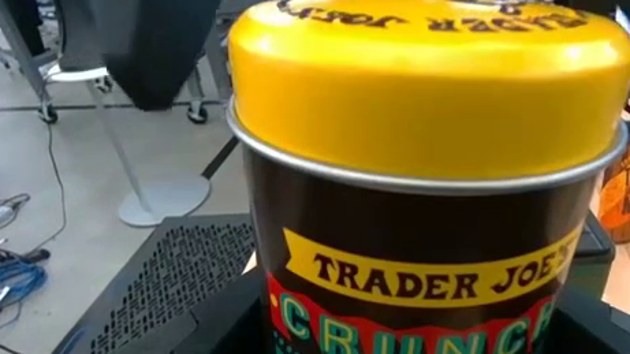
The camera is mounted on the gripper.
Q1. How far into the scene is the point at [540, 145], counting from the camera? Tell me briefly.
A1. Estimated at 0.04 metres.

Q2. which one is more distant the point at [37, 234] or the point at [90, 182]
Tell me briefly.
A2. The point at [90, 182] is further.

Q3. Taking depth into account, what's the distance between the point at [2, 223] and the point at [4, 248]? Tell me briefly.
A3. About 0.25 metres apart.

Q4. distance camera the point at [4, 248]
Tell me briefly.
A4. I'd say 1.99 metres.

Q5. Along the viewing direction, how far away is the point at [2, 223]? Tell me briefly.
A5. Roughly 2.18 metres from the viewpoint.

Q6. depth from camera for the point at [211, 74]
Tell me briefly.
A6. I'd estimate 2.90 metres.

Q7. How far back from the lens is the point at [19, 137]? Tell me briefly.
A7. Its depth is about 3.09 metres.

Q8. I'm wondering how far the point at [90, 182] is from the point at [37, 234]. Tell me briefly.
A8. About 0.42 metres, straight-line.

